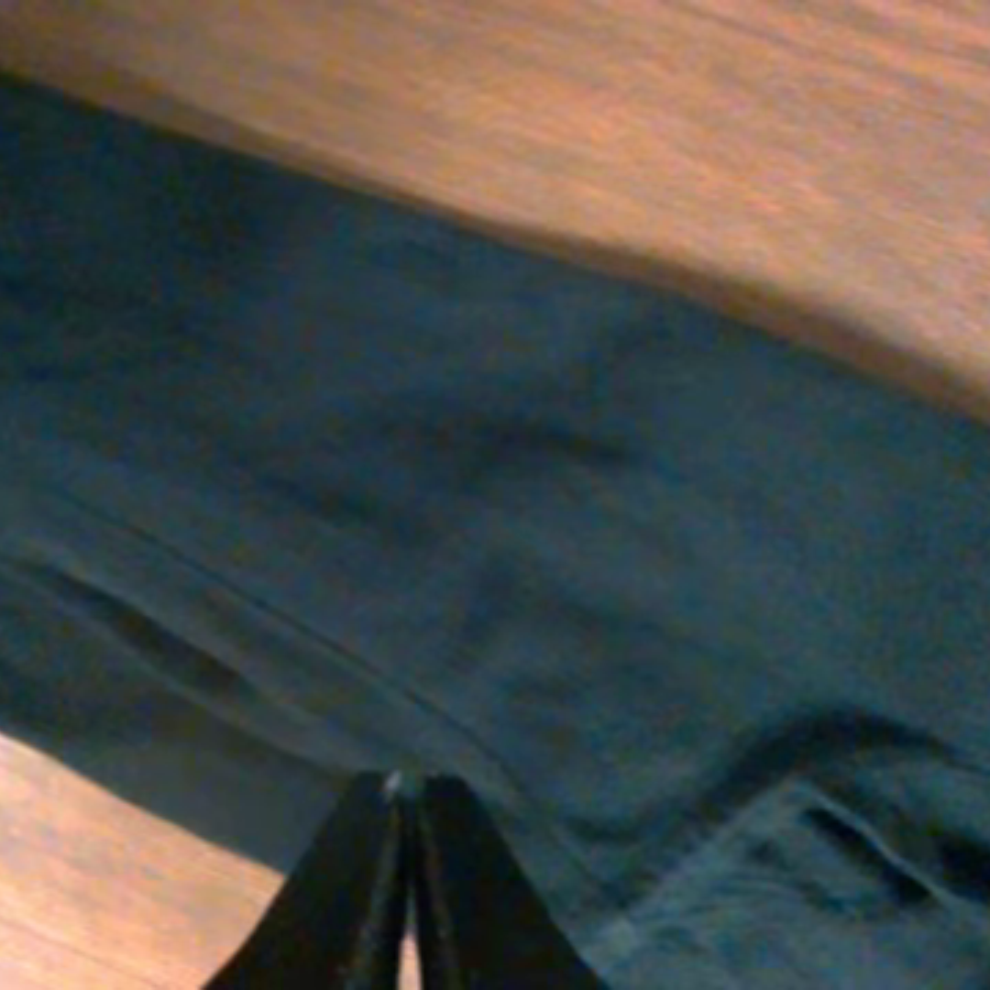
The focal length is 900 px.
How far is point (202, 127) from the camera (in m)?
0.18
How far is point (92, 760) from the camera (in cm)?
20.0
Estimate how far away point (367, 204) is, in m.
0.18
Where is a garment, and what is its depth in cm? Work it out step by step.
Position in the image: (284, 490)
Edge pixels: (287, 862), (505, 247)
Apparent span = sqrt((505 - 287)**2 + (862 - 247)**2) = 652 px
Actual span ~ 14.0 cm
Depth = focal length * actual span / apparent span = 900 * 14.0 / 652 = 19.3 cm
